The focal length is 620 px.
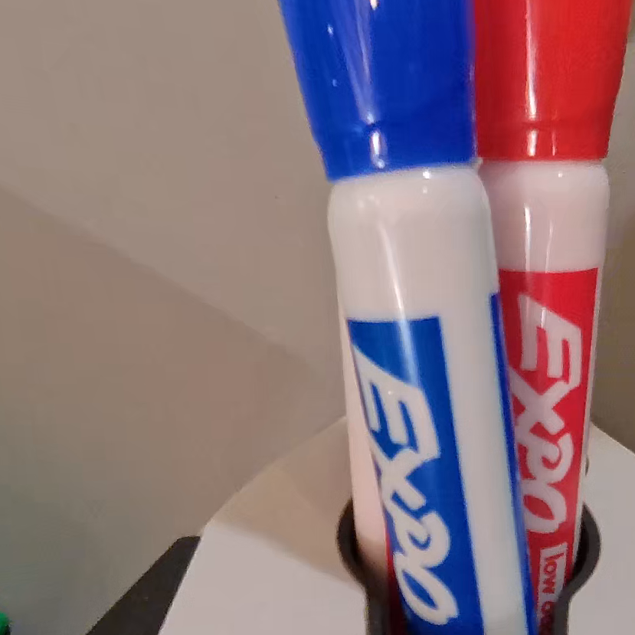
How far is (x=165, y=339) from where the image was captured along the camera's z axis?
0.528ft

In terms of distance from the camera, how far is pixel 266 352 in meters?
0.158

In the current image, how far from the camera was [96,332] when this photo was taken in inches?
6.42

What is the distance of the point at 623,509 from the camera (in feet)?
0.282

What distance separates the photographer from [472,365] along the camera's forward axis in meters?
0.062
